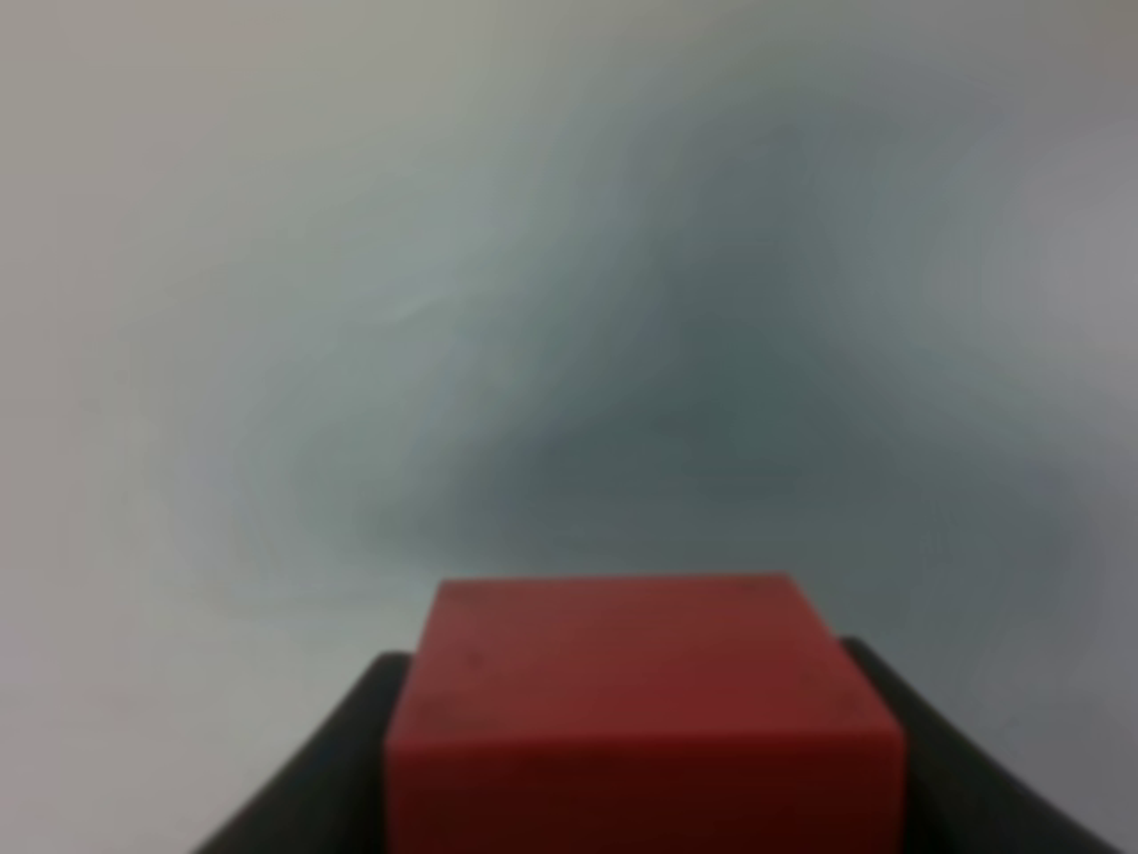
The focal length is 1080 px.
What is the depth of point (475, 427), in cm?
21.2
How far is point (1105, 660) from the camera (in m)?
0.210
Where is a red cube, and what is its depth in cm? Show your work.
Location: (582, 716)
Edge pixels: (395, 715), (889, 715)
Apparent span = 889 - 395 = 494 px
Physical span: about 4.8 cm
Depth = focal length * physical span / apparent span = 1080 * 4.8 / 494 = 10.5 cm
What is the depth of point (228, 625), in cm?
21.6
